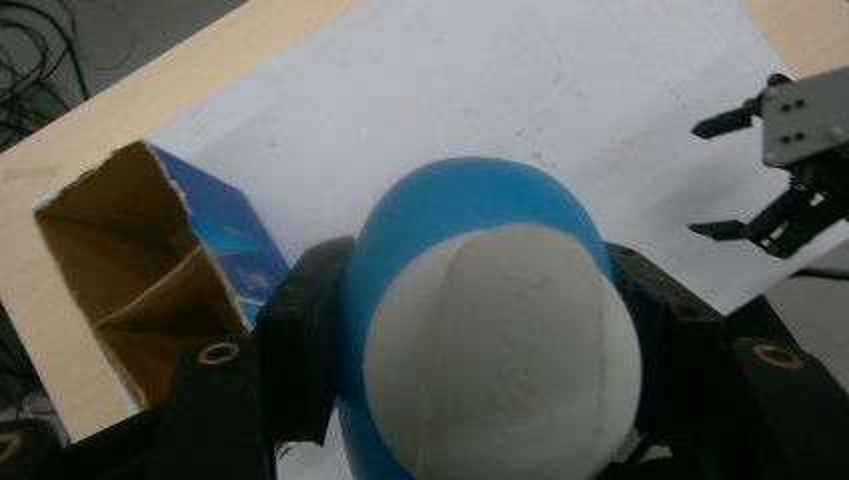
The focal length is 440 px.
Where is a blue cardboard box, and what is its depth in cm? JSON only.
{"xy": [175, 285], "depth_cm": 33.4}
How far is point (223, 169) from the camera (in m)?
0.48
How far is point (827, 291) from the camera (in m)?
1.09
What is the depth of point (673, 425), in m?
0.08
